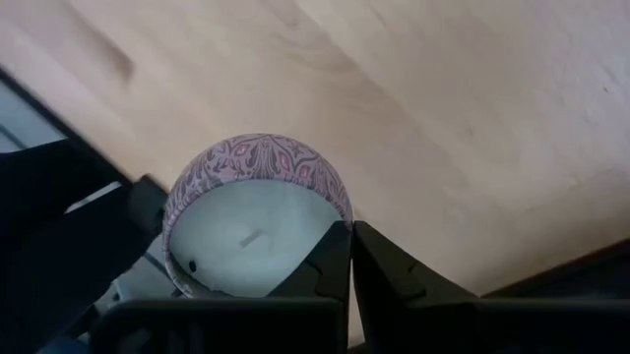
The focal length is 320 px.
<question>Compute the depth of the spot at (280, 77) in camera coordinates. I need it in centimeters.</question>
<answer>17.1 centimeters</answer>
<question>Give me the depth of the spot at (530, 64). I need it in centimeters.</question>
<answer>13.0 centimeters</answer>
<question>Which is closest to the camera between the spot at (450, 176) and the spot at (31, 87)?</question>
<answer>the spot at (450, 176)</answer>
